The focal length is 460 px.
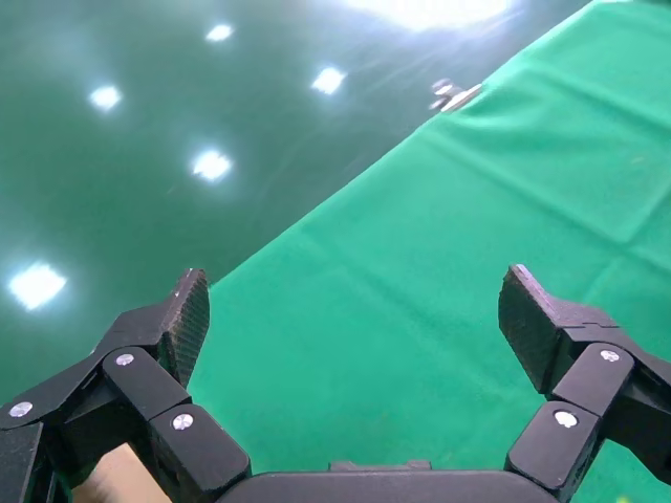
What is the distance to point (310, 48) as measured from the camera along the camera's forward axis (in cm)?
78.0

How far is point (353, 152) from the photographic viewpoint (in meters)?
0.659

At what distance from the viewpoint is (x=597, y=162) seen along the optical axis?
0.663 meters

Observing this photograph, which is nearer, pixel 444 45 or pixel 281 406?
pixel 281 406

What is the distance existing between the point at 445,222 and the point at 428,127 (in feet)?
0.565

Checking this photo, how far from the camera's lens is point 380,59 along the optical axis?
774 millimetres

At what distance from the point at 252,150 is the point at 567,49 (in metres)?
0.590

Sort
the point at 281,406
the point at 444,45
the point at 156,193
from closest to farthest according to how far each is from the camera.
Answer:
the point at 281,406 < the point at 156,193 < the point at 444,45

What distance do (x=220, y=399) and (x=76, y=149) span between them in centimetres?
43.1

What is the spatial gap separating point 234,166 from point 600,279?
493mm

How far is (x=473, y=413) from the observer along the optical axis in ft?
1.529

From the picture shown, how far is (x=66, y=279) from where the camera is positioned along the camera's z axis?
0.533 m

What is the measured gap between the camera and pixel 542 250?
0.576m

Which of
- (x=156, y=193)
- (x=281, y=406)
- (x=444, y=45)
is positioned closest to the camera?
(x=281, y=406)

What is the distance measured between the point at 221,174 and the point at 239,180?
0.028m

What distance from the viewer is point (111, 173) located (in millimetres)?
622

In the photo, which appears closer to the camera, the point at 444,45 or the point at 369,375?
the point at 369,375

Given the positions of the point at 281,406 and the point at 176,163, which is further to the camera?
the point at 176,163

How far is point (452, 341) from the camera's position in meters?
0.507

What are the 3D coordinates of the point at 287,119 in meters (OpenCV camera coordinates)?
(-0.072, -0.198, 0.688)

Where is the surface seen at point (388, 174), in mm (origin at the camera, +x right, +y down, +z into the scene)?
(72, -106, 633)

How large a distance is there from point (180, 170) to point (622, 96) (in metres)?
0.703

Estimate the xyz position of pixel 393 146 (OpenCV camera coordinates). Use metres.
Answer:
(0.084, -0.153, 0.669)
